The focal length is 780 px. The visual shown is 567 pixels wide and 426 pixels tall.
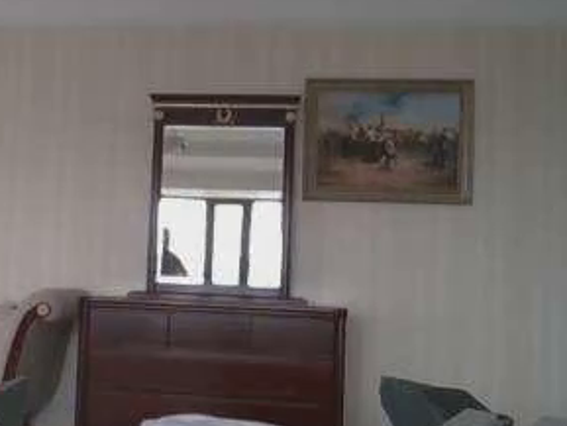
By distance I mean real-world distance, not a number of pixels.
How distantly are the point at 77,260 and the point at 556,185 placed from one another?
2354 mm

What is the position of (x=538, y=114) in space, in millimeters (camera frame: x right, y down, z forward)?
(1203, -471, 3938)

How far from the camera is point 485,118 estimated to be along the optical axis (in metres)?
3.931

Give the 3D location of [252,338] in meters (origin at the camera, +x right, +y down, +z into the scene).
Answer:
(-0.144, 0.541, 3.344)

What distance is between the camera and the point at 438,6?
3976mm

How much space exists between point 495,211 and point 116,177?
1855mm

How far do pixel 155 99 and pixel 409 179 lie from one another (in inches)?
51.13

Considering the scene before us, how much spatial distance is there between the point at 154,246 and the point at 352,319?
3.364 feet

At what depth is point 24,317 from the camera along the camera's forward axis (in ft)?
10.012

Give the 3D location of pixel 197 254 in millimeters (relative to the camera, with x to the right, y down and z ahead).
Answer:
(-434, 204, 3807)

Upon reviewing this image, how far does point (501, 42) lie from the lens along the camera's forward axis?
396.6 centimetres

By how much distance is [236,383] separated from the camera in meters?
3.322

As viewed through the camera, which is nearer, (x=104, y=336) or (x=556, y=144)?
(x=104, y=336)

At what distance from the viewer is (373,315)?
12.596ft

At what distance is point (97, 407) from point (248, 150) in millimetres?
1433

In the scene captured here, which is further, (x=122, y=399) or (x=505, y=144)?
(x=505, y=144)

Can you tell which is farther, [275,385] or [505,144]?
[505,144]

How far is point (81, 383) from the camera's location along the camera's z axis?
331.0 centimetres

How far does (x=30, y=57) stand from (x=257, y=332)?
6.182 ft

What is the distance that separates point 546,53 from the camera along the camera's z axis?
13.007 ft

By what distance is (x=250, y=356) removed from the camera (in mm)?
3336
